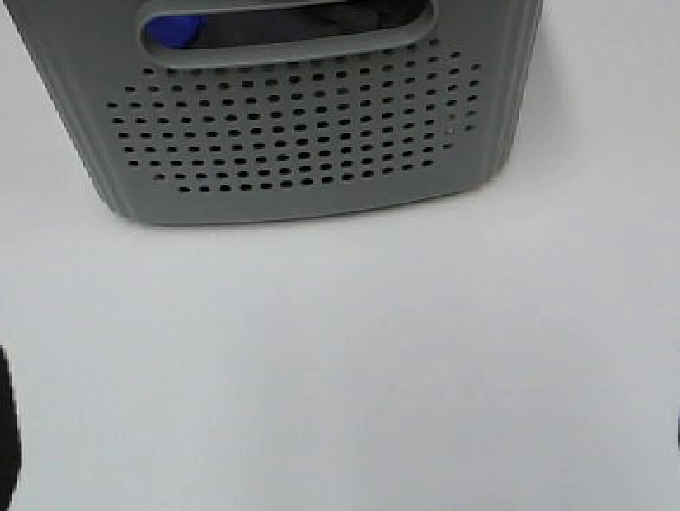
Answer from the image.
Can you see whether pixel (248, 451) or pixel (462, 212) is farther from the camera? Pixel (462, 212) is further away.
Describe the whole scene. A grey plastic basket with rows of small holes and an oval handle opening stands on a plain white surface, partly cut off by the top of the photo. Something bright blue and something dark show through the handle opening. Dark shapes, probably the gripper's fingers, show at the left and right edges, and the rest of the surface is bare.
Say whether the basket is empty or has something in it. It has something in it.
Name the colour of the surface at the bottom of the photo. White
